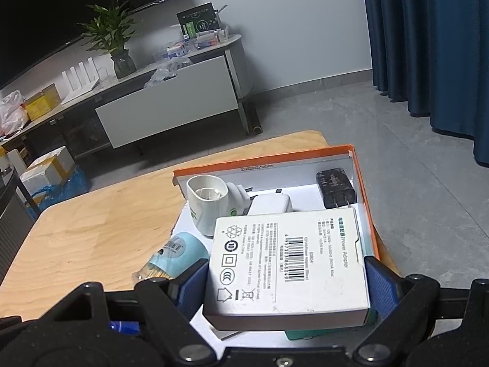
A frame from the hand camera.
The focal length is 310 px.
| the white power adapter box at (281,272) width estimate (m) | 0.067 |
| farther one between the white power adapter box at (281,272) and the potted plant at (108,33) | potted plant |
